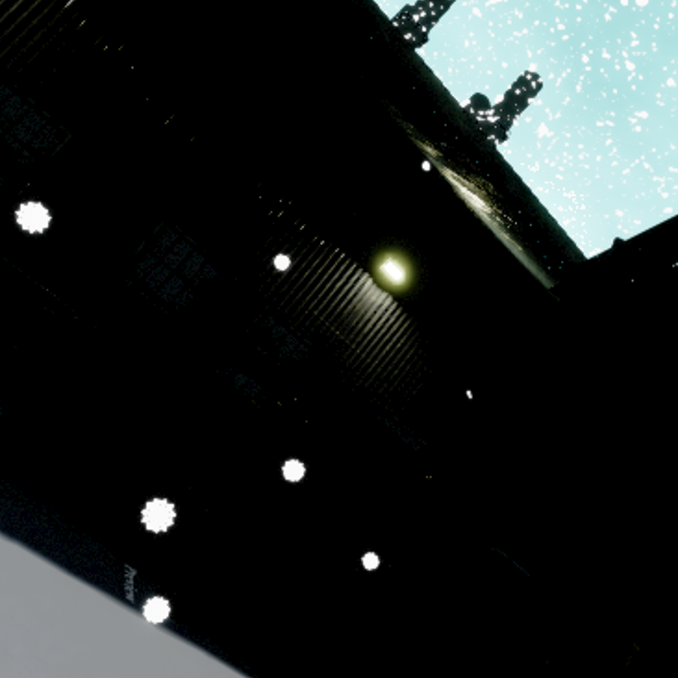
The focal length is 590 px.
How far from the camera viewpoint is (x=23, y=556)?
15.8ft

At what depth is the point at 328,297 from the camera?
1210 cm

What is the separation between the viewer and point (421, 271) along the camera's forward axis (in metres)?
12.7

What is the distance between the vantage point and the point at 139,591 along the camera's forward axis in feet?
18.8

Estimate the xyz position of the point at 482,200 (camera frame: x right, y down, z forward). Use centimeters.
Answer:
(212, -204, 858)

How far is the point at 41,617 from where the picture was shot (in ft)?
14.2

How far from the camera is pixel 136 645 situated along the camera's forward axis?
487 centimetres

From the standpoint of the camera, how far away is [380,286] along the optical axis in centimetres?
1245

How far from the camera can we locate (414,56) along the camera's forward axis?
556 centimetres

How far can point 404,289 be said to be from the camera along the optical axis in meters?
12.7
